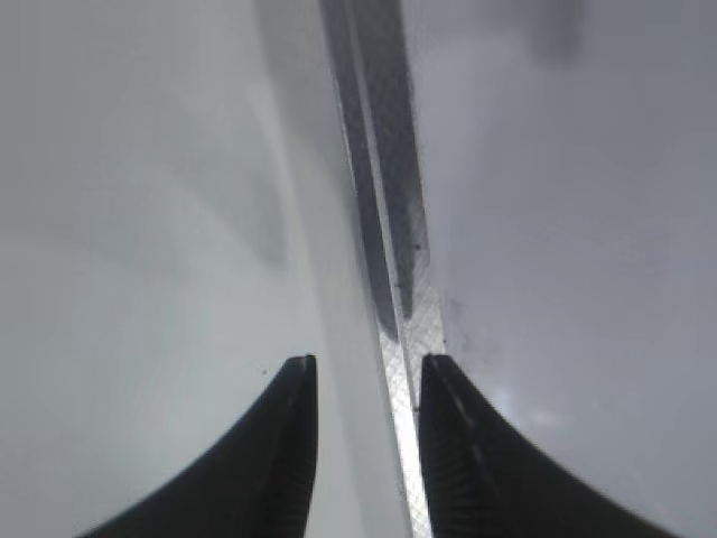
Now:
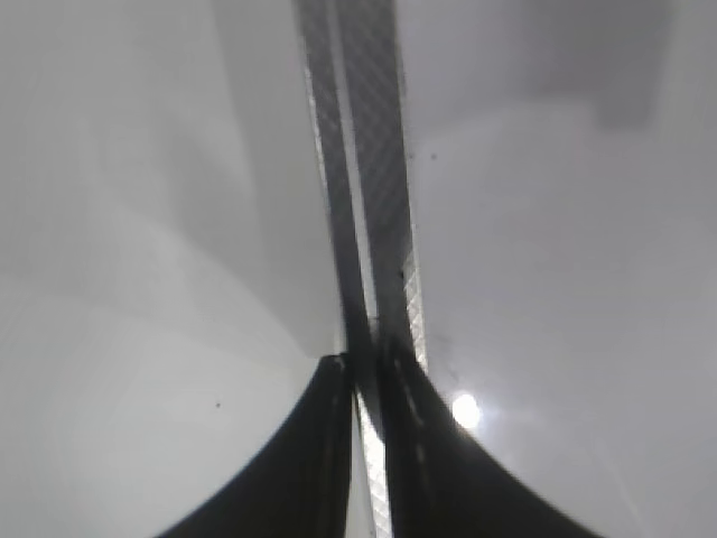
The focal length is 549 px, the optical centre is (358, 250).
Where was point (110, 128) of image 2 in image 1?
[186, 131]
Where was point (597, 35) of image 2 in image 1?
[571, 47]
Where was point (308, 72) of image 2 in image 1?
[341, 83]
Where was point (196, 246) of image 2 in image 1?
[251, 227]
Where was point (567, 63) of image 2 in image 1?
[548, 70]
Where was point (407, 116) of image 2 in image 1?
[420, 116]
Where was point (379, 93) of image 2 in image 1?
[397, 98]
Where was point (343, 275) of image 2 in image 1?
[370, 250]
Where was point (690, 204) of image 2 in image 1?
[660, 184]
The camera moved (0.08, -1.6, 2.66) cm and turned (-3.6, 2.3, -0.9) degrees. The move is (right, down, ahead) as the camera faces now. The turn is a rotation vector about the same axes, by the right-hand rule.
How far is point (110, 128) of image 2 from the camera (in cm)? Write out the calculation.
In image 1: (186, 131)
Lens distortion: small
With the camera's turn undone = (186, 131) rotated by (3.6, -2.3, 0.9) degrees = (161, 89)
Disparity in x = 161 - 110 = 51 px
Pixels from centre = 161 - 358 = -197 px
Depth = (focal length · move right - pixels from centre · move ahead) / disparity = (549 · 0.08 - (-197) · 2.66) / 51 = (43.92 - (-524.02)) / 51 = 567.94 / 51 = 11.1 cm
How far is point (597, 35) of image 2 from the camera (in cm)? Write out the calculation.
In image 1: (571, 47)
Lens distortion: small
With the camera's turn undone = (571, 47) rotated by (3.6, -2.3, 0.9) degrees = (554, 13)
Disparity in x = 554 - 597 = -43 px
Pixels from centre = 554 - 358 = 196 px
Depth = (focal length · move right - pixels from centre · move ahead) / disparity = (549 · 0.08 - 196 · 2.66) / (-43) = (43.92 - 521.36) / (-43) = -477.44 / (-43) = 11.1 cm
